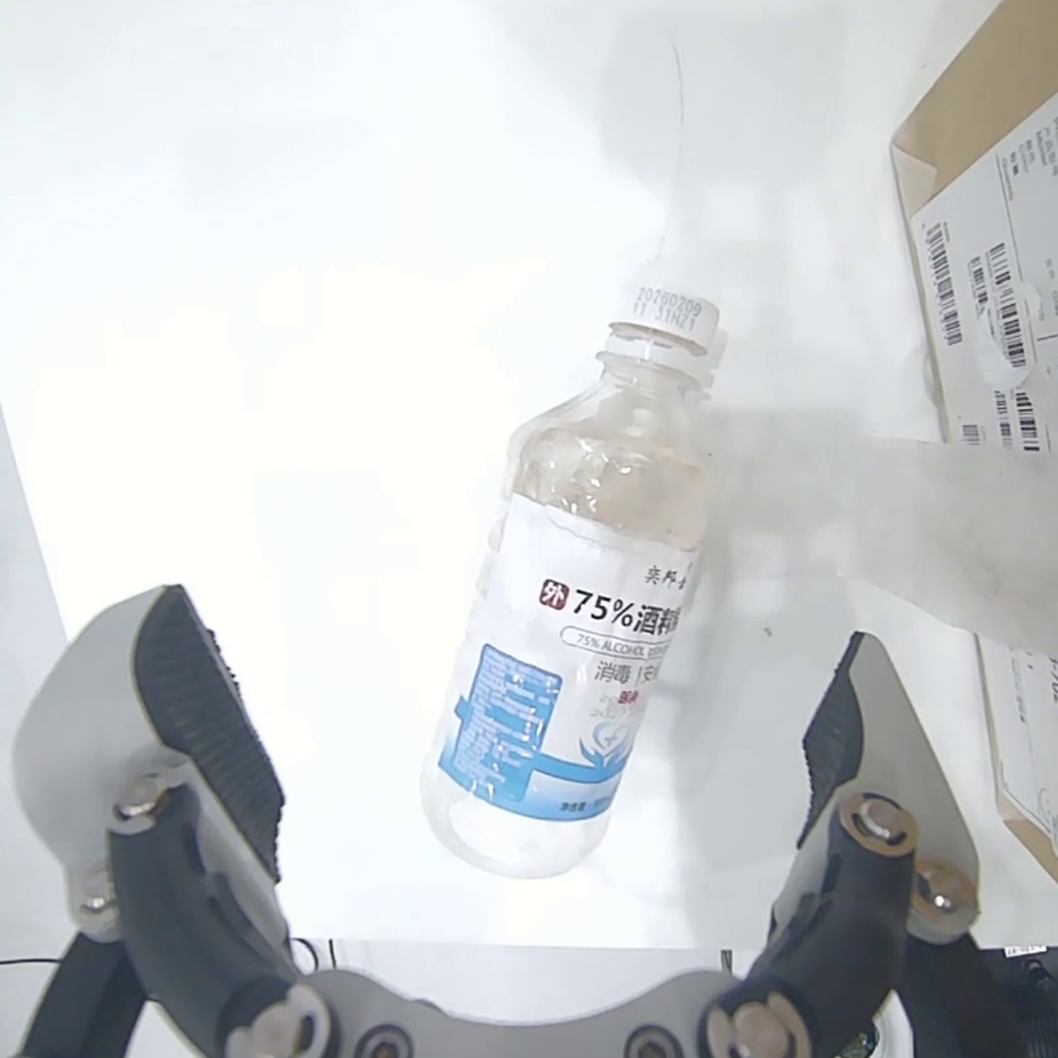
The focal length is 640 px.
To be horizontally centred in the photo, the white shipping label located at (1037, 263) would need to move left.
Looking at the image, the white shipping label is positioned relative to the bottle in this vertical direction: up.
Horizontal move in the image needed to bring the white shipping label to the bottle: left.
